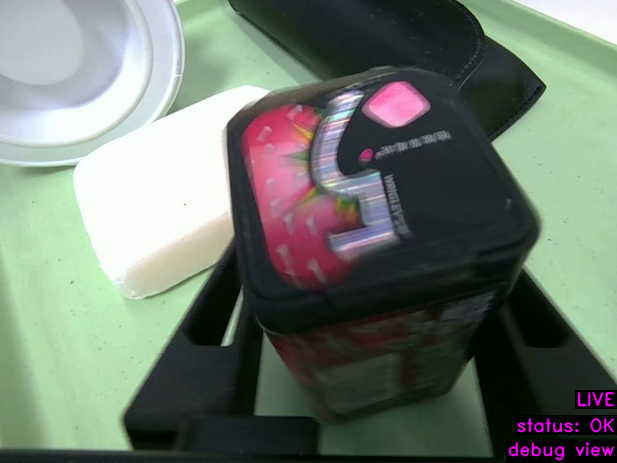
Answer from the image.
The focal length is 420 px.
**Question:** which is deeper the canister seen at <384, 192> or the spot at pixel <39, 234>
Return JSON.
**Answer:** {"value": "spot at pixel <39, 234>"}

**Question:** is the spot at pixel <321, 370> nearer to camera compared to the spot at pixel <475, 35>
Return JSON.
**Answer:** {"value": true}

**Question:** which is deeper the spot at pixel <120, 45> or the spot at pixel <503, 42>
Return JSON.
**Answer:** {"value": "spot at pixel <503, 42>"}

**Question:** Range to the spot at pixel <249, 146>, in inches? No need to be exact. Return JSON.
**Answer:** {"value_in": 3}

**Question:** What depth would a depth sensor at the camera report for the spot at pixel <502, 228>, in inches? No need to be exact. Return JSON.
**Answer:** {"value_in": 3}

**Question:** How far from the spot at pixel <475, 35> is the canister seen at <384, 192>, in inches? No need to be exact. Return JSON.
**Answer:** {"value_in": 5}

